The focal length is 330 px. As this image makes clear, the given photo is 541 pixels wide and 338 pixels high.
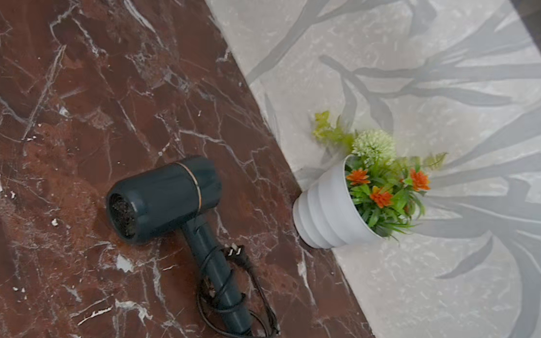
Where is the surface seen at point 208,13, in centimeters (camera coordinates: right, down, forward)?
(-12.4, -27.3, 64.0)

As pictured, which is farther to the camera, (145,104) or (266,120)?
(266,120)

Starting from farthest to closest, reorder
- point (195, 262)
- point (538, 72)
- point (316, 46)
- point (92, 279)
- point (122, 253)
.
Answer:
point (316, 46), point (538, 72), point (195, 262), point (122, 253), point (92, 279)

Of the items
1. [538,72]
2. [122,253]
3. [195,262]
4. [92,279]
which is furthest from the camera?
[538,72]

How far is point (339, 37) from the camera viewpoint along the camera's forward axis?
1.891 feet

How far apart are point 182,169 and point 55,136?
5.46 inches

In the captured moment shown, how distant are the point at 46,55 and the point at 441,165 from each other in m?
0.549

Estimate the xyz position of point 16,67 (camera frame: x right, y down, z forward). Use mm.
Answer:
(-272, -102, 321)

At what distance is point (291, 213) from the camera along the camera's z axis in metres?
0.562

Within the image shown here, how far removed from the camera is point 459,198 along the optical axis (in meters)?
0.526

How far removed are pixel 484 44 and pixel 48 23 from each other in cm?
54.7

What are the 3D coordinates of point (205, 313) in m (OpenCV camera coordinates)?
(-0.076, 0.155, 0.354)

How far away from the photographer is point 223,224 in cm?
44.1

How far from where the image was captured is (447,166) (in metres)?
0.528

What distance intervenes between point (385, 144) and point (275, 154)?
0.180 meters

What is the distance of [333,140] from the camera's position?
0.567 meters

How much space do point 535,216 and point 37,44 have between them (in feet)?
2.142

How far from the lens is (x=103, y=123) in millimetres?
370

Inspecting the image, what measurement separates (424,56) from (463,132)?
0.113 meters

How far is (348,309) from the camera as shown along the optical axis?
566mm

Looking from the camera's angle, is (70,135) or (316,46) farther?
(316,46)

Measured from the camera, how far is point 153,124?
42.6 centimetres

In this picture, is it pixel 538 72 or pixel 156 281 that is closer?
pixel 156 281
